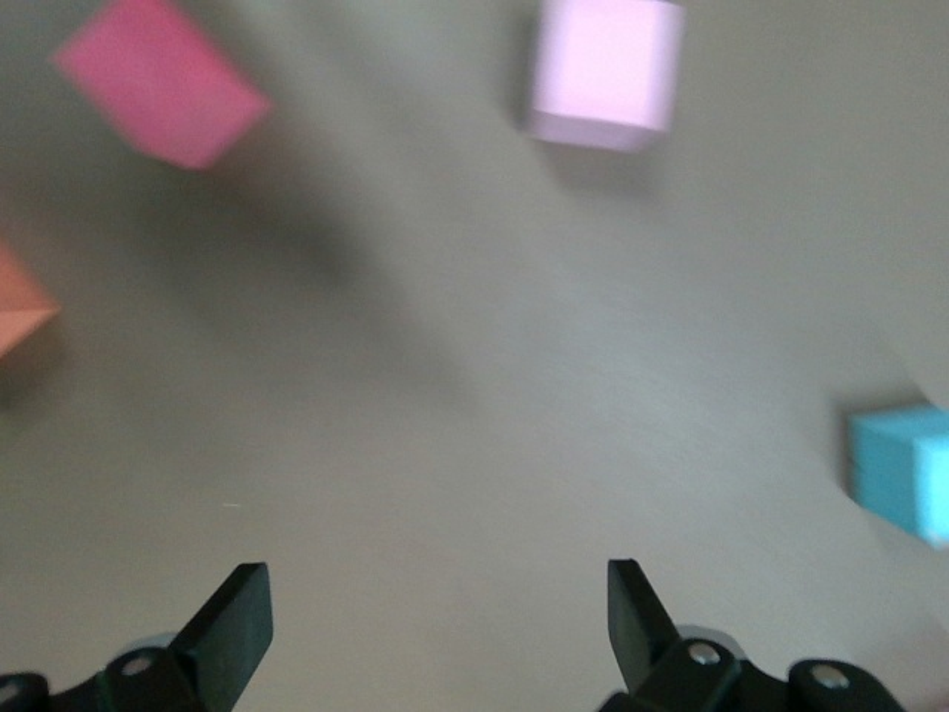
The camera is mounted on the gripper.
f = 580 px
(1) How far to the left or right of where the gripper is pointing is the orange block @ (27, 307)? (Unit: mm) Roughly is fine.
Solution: It's 258 millimetres to the left.
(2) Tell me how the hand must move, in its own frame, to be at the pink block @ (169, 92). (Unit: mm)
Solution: The gripper should go 145 millimetres to the left, 179 millimetres up and 149 millimetres forward.
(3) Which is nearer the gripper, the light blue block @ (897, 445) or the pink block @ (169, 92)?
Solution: The pink block is nearer.
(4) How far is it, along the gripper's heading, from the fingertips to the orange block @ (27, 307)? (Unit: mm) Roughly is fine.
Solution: 189 millimetres from the fingertips.
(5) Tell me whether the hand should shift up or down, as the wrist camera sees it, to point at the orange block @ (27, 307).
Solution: Up in the wrist-cam view.
